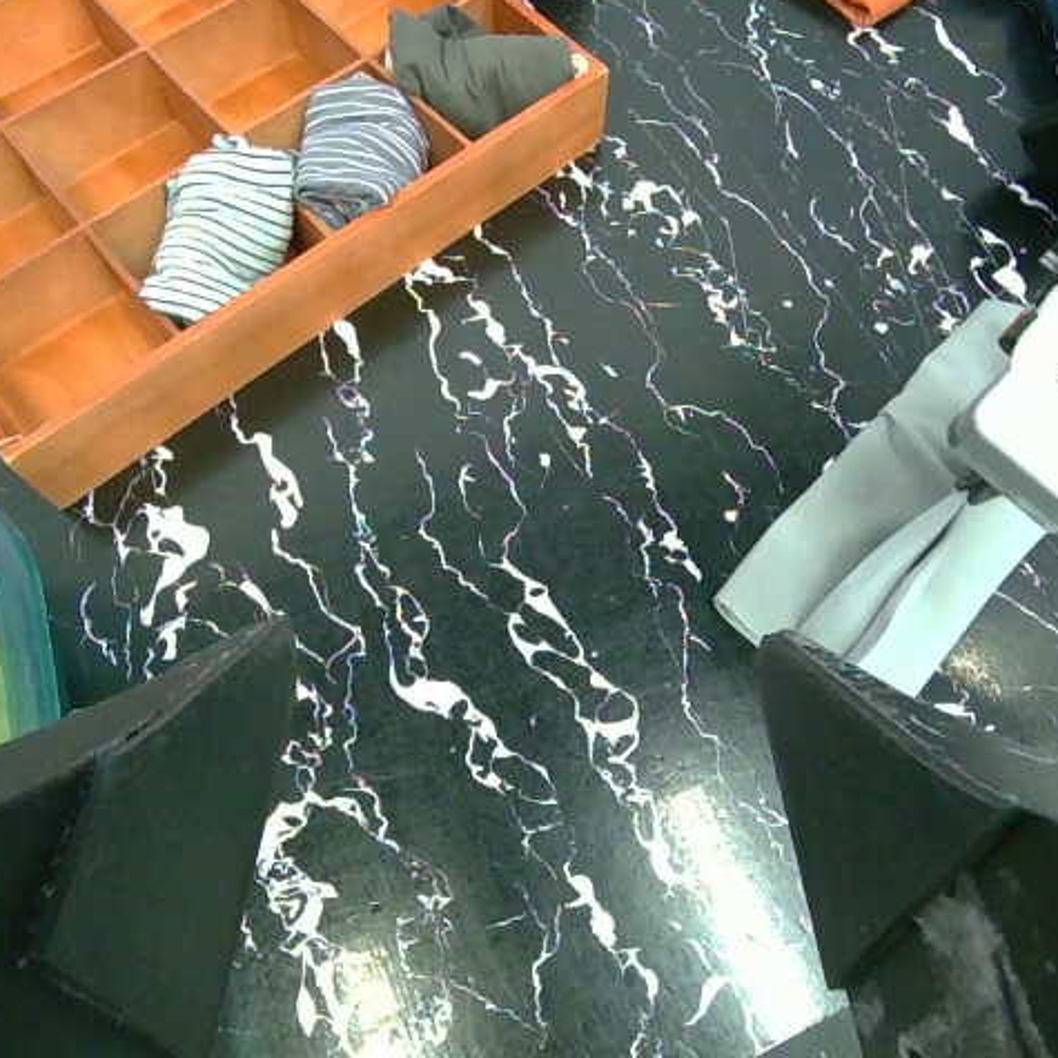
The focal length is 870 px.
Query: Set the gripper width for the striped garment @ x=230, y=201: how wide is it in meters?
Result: 0.053 m
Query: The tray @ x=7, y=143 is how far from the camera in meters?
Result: 0.431 m
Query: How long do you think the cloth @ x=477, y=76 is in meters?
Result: 0.078 m
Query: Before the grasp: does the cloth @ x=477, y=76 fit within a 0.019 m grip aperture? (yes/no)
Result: no
